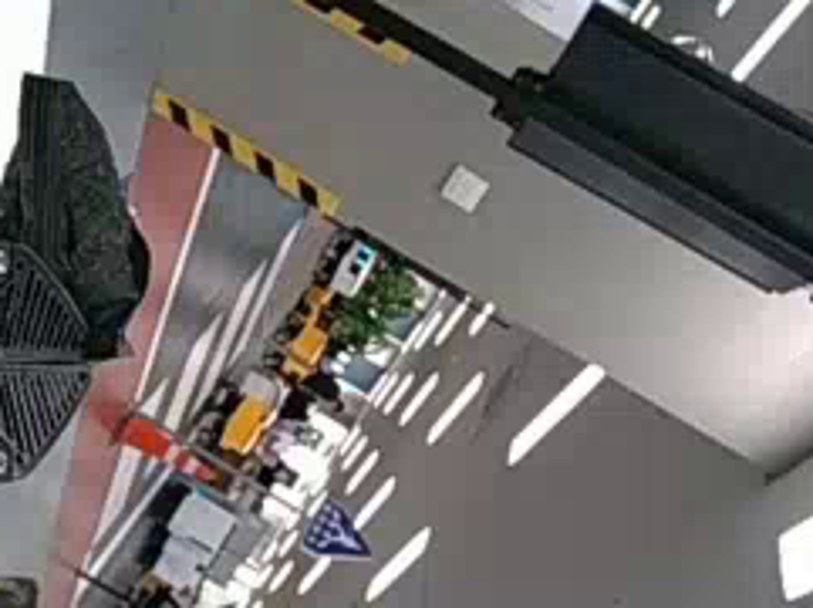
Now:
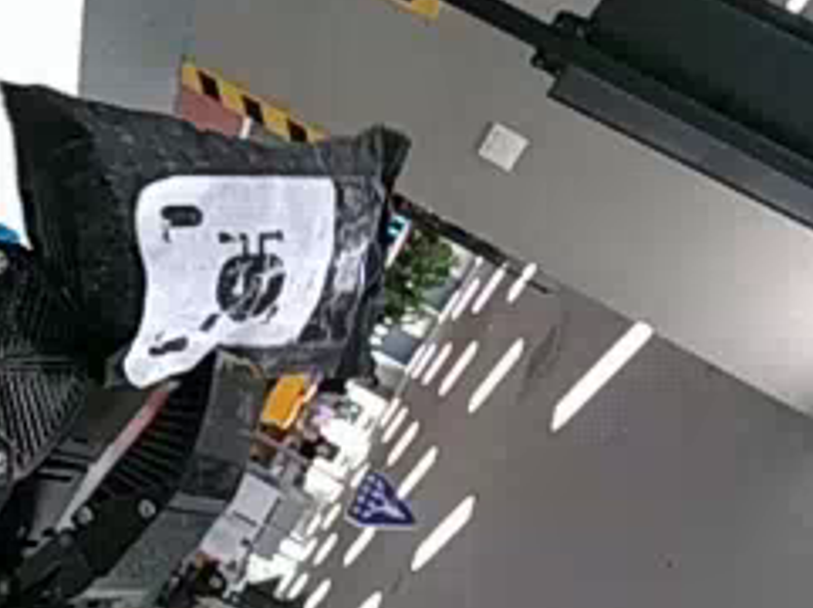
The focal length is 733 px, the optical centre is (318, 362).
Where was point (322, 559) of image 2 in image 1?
[277, 587]
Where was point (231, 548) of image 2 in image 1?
[185, 574]
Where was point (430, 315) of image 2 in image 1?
[393, 345]
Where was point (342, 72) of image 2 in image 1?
[311, 109]
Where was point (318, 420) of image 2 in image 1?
[278, 446]
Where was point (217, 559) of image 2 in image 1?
[170, 584]
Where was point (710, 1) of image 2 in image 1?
[660, 66]
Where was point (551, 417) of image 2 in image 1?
[508, 450]
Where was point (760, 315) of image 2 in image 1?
[707, 362]
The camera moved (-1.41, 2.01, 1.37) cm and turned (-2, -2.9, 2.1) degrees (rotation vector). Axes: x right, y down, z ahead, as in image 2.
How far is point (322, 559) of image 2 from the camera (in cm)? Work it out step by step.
Same point in image 1: (277, 587)
Lens distortion: small
Corrected for the turn = (277, 587) rotated by (2, 2.9, -2.1) degrees = (322, 560)
Disparity in y = 560 - 559 = 1 px, too small to triangulate
Estimated depth ≈ 1086.9 cm
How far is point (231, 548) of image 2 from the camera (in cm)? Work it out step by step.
Same point in image 1: (185, 574)
Lens distortion: small
Corrected for the turn = (185, 574) rotated by (2, 2.9, -2.1) degrees = (231, 549)
Disparity in y = 549 - 548 = 1 px, too small to triangulate
Estimated depth ≈ 1101.3 cm
